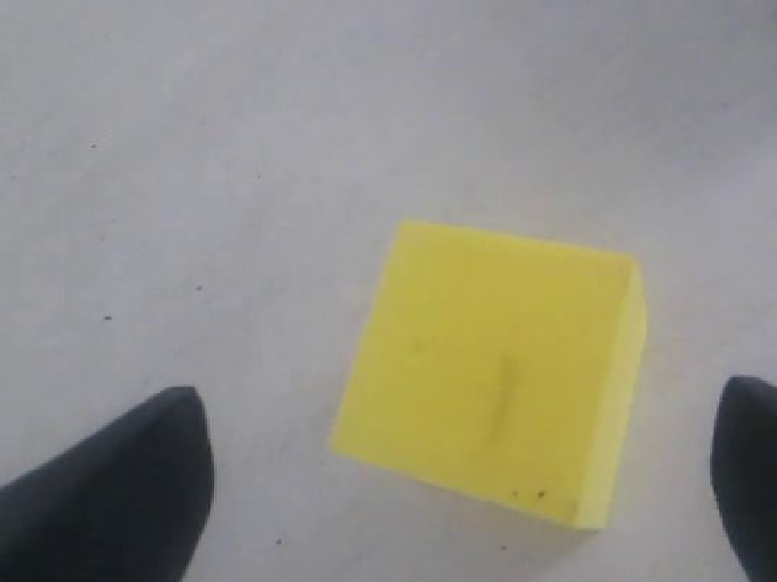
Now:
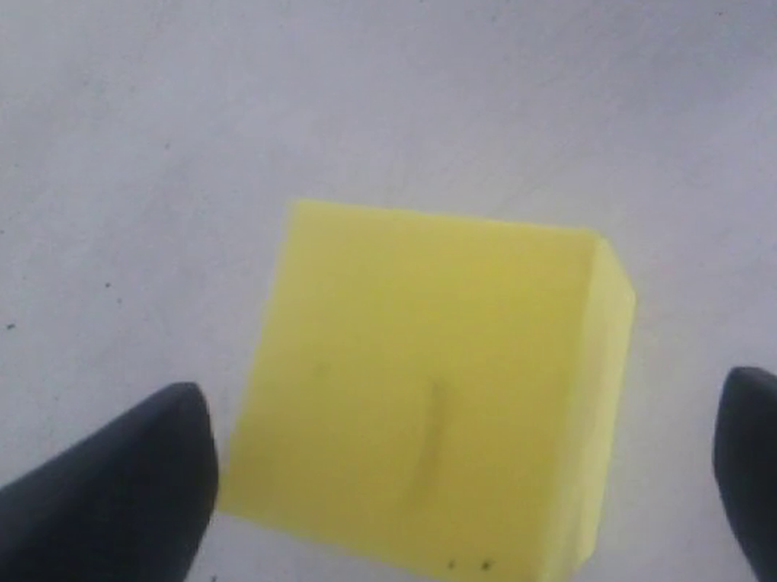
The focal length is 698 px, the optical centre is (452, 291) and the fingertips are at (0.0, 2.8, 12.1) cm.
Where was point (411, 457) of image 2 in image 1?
[486, 413]
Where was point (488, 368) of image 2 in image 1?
[547, 352]
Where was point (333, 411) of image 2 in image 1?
[427, 376]
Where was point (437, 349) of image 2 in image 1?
[509, 336]
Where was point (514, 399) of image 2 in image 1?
[566, 376]
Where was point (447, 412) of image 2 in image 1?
[515, 381]
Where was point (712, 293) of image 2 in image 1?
[712, 322]
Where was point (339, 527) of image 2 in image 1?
[429, 462]
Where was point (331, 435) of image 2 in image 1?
[424, 394]
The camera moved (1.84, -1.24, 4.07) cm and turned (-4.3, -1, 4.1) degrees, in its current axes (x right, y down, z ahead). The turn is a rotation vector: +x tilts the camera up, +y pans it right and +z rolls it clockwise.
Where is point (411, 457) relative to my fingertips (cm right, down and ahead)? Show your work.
Same point in image 1: (486, 413)
Lens distortion: small
With the camera's turn undone = (486, 413) rotated by (4.3, 1, -4.1) degrees = (505, 357)
Shift in y = 357 - 457 = -100 px
Pixels from centre = 357 - 291 = 66 px
Depth = (focal length × move down - pixels from centre × move ahead) / shift = (698 × (-1.24) - 66 × 4.07) / (-100) = (-865.52 - 268.62) / (-100) = -1134.14 / (-100) = 11.3 cm
Right of the camera = (x - centre x) × depth / focal length = (411 - 452) × 11.3 / 698 = -0.7 cm
Down from the camera = (y - centre y) × depth / focal length = (457 - 291) × 11.3 / 698 = 2.7 cm
Offset = (right, down, depth) - fingertips = (-0.7, 2.7, 11.3) - (0.0, 2.8, 12.1) = (-0.7, -0.1, -0.8) cm
Between the fingers? yes
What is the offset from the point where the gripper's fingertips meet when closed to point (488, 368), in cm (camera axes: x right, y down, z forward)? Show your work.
Same point in image 1: (547, 352)
Lens distortion: small
With the camera's turn undone = (547, 352) rotated by (4.3, 1, -4.1) degrees = (561, 292)
Shift in y = 292 - 368 = -76 px
Pixels from centre = 292 - 291 = 1 px
Depth = (focal length × move down - pixels from centre × move ahead) / shift = (698 × (-1.24) - 1 × 4.07) / (-76) = (-865.52 - 4.07) / (-76) = -869.59 / (-76) = 11.4 cm
Right of the camera = (x - centre x) × depth / focal length = (488 - 452) × 11.4 / 698 = 0.6 cm
Down from the camera = (y - centre y) × depth / focal length = (368 - 291) × 11.4 / 698 = 1.3 cm
Offset = (right, down, depth) - fingertips = (0.6, 1.3, 11.4) - (0.0, 2.8, 12.1) = (0.6, -1.5, -0.7) cm
Between the fingers? maybe
